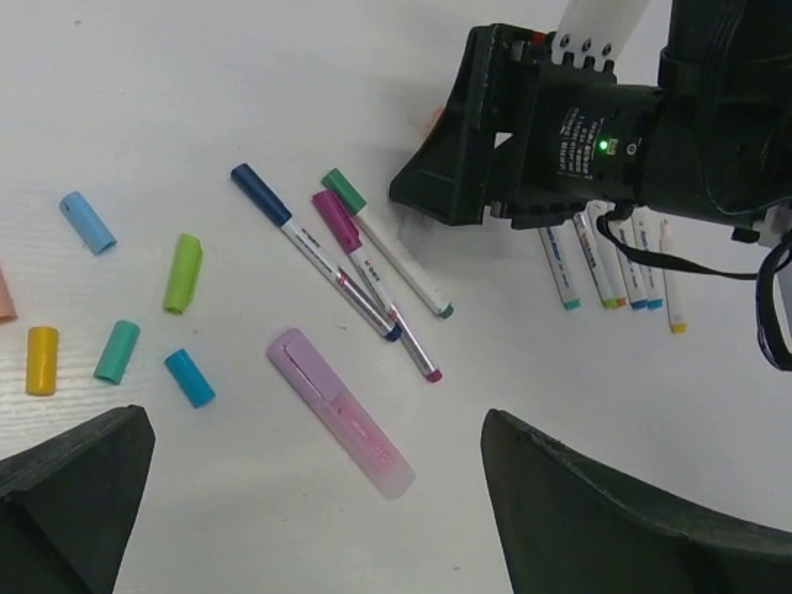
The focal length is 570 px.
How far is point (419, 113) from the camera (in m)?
0.413
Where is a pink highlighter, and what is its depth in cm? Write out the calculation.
Position in the image: (293, 356)
Endpoints: (279, 338), (406, 490)
Span in pixels = √((406 - 279)² + (490 - 338)²) = 198 px
True span ≈ 11.8 cm
Distance = focal length × true span / span in pixels = 570 × 11.8 / 198 = 34.0 cm
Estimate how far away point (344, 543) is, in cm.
32.6
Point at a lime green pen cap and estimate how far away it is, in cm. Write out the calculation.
Position in the image: (187, 259)
Endpoints: (175, 312), (192, 237)
Span in pixels = √((192 - 175)² + (312 - 237)²) = 77 px
True span ≈ 4.2 cm
Distance = focal length × true span / span in pixels = 570 × 4.2 / 77 = 31.1 cm
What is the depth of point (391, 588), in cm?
33.6
